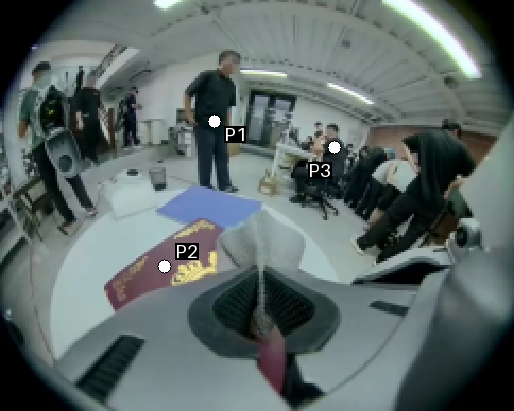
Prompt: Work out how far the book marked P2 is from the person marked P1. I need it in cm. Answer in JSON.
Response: {"value_cm": 140}

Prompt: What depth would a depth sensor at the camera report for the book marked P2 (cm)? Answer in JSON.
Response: {"value_cm": 10}

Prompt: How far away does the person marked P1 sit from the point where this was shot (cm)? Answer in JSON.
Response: {"value_cm": 106}

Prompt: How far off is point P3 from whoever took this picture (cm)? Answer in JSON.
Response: {"value_cm": 132}

